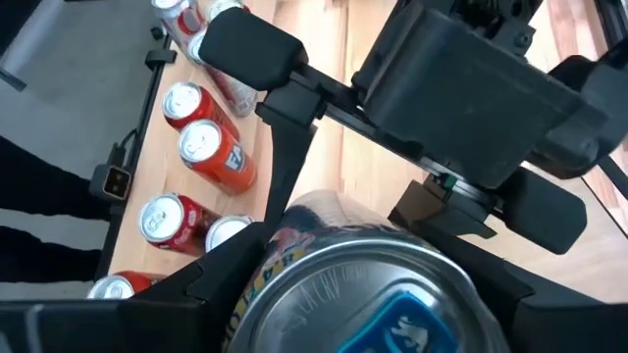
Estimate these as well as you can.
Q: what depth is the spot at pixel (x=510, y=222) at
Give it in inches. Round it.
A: 5 in
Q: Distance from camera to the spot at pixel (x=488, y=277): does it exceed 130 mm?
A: no
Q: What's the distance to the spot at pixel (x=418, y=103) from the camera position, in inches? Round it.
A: 3 in
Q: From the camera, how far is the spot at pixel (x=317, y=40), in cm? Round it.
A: 55 cm
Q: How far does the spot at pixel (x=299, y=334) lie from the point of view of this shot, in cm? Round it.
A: 7 cm
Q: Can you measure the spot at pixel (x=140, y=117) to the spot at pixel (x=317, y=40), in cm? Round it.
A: 34 cm
